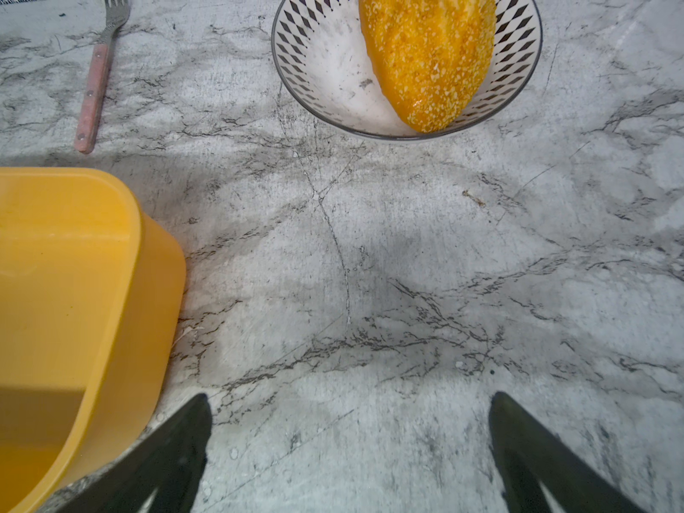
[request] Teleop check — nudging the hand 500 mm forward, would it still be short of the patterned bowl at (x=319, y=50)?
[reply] Nope.
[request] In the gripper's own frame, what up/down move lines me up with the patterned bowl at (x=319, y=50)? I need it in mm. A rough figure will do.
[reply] Up: 122 mm.
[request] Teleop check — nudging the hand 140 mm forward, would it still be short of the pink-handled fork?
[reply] Yep.
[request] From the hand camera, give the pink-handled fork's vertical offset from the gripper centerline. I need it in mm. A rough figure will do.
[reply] Up: 77 mm.
